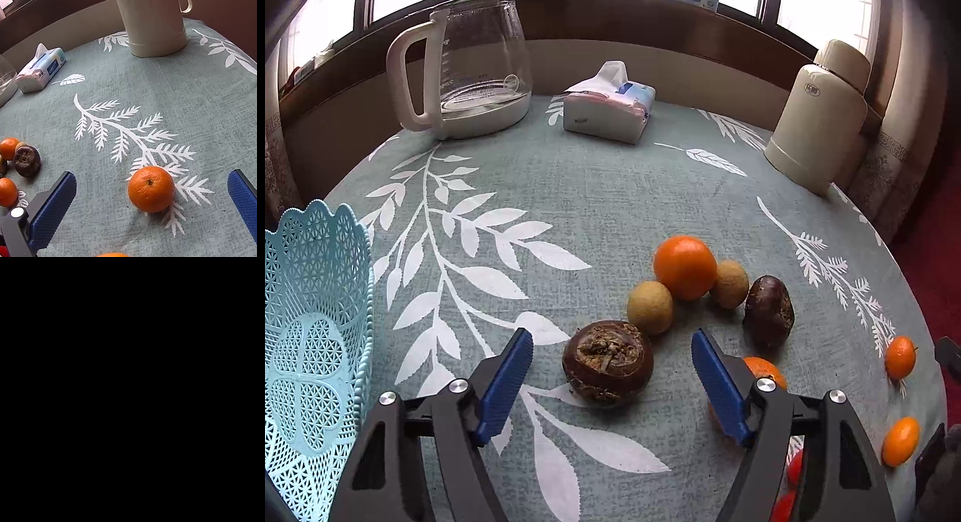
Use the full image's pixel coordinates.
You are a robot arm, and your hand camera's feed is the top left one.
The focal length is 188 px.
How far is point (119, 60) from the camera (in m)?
0.377
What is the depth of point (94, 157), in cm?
21.1
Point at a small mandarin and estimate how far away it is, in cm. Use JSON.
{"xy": [150, 189], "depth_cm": 13.9}
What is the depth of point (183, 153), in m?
0.190
